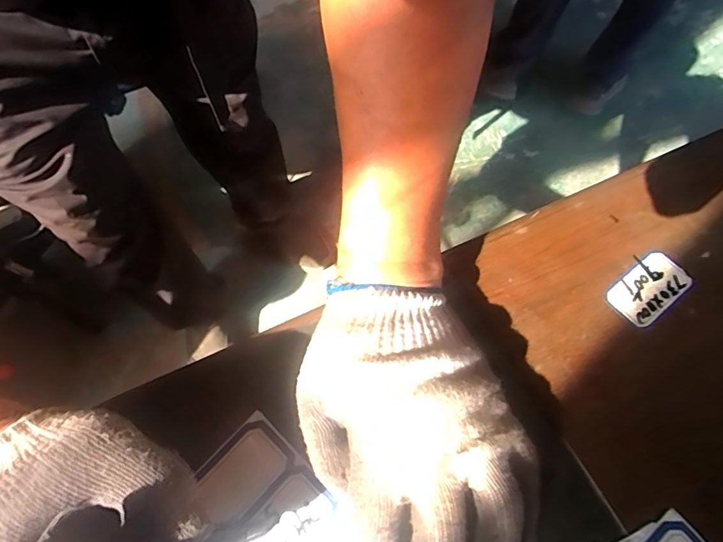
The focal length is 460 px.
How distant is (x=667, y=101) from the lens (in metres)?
1.38

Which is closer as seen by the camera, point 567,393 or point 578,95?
point 567,393

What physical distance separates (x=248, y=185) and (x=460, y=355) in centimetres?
73.8

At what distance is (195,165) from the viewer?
143.4 cm

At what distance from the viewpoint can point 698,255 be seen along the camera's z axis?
0.34 m

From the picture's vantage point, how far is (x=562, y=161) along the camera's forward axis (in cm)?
128.9

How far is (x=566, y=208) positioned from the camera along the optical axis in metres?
0.37

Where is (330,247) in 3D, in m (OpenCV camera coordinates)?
(-0.080, -0.060, 1.198)

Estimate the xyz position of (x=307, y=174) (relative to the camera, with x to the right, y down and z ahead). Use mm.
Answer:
(-151, -269, 1299)

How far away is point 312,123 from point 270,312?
21.98 inches

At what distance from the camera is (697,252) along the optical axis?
342mm

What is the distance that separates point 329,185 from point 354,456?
112.1 centimetres

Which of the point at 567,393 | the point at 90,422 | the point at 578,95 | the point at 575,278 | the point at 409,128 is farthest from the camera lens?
the point at 578,95

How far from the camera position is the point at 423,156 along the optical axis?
26.1 centimetres

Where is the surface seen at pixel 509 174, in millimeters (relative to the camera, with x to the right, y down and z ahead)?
(414, -271, 1298)

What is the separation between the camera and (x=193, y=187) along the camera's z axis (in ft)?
4.58

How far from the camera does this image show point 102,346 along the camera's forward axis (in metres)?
1.07

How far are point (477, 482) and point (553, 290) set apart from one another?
15.9cm

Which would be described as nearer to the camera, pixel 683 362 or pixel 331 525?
pixel 331 525

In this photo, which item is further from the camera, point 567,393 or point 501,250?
point 501,250

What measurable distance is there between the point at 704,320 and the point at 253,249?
109.7cm

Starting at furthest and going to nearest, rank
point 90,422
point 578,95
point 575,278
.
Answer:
point 578,95
point 575,278
point 90,422

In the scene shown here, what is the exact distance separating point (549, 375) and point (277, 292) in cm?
92.4
